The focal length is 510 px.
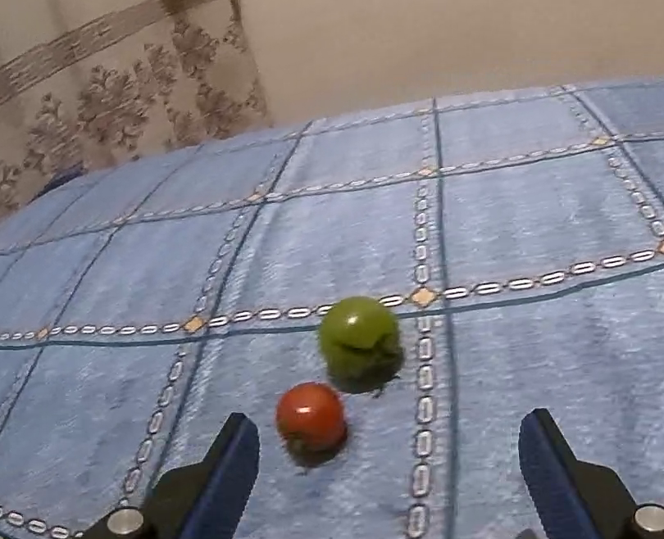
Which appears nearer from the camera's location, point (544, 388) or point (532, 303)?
point (544, 388)

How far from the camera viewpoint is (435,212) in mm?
291

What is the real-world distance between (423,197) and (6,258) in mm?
392

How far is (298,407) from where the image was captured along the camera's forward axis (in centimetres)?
18.1

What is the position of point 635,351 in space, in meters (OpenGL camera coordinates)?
(0.120, -0.032, -0.173)

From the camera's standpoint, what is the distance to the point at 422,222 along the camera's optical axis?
28.6 centimetres

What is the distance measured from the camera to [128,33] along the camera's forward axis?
67.1cm

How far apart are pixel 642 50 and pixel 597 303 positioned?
37.95 inches

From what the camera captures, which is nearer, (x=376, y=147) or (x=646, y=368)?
(x=646, y=368)

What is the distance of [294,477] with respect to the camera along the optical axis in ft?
0.591

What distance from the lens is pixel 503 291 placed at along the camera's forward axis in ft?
0.742

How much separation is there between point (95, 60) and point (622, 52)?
0.993 m

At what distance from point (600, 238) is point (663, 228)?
3.5cm

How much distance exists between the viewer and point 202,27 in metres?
0.984

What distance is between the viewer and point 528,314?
0.691 feet

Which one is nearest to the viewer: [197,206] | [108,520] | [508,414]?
[108,520]

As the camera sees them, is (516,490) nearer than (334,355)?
Yes

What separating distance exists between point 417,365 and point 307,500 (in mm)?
73

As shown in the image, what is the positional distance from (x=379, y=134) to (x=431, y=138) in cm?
5.1

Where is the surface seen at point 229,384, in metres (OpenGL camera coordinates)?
(-0.048, -0.053, -0.229)

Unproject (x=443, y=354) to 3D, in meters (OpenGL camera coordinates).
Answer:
(0.047, -0.036, -0.208)

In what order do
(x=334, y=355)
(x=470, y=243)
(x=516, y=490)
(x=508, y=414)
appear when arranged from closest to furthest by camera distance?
(x=516, y=490)
(x=508, y=414)
(x=334, y=355)
(x=470, y=243)

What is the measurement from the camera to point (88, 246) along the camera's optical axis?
0.377 metres
